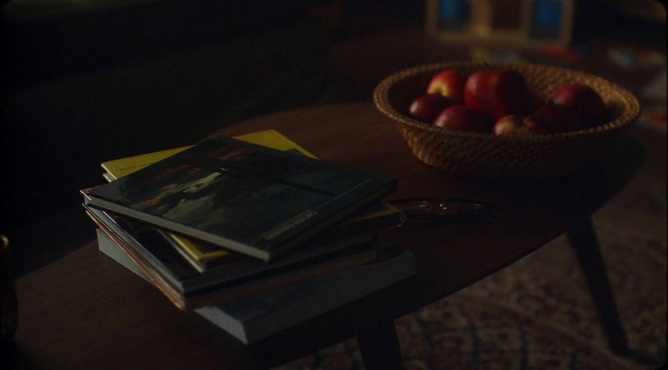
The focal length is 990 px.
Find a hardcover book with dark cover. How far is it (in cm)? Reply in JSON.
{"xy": [242, 195], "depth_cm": 106.9}
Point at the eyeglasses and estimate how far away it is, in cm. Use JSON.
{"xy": [441, 207], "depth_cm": 121.2}
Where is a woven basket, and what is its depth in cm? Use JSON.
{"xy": [506, 146], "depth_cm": 122.4}
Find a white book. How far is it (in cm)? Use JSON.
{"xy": [287, 298], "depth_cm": 100.5}
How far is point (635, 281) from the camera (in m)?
1.773
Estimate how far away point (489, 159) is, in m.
1.249
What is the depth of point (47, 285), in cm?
109.6
